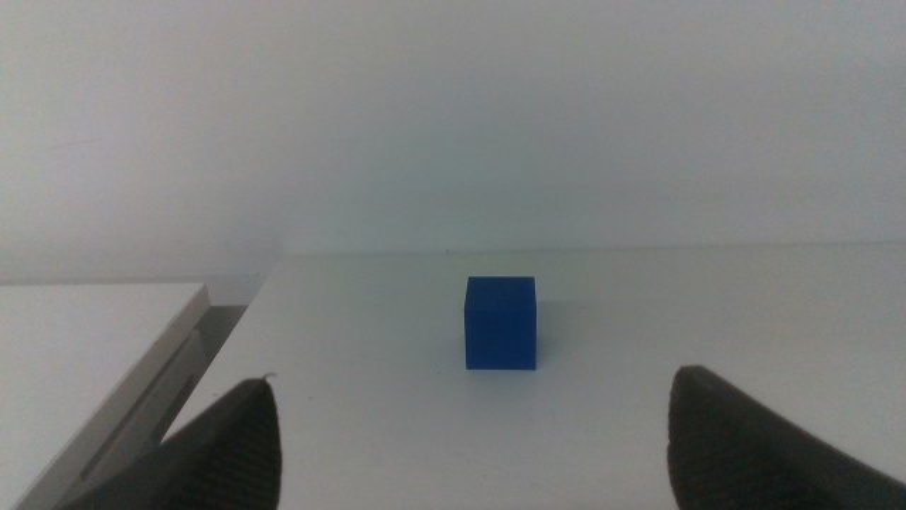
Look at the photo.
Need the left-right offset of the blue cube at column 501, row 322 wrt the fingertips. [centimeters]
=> right: 3.0 cm
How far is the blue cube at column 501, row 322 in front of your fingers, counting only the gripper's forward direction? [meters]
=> 0.291 m
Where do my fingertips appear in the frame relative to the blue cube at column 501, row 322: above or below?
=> below
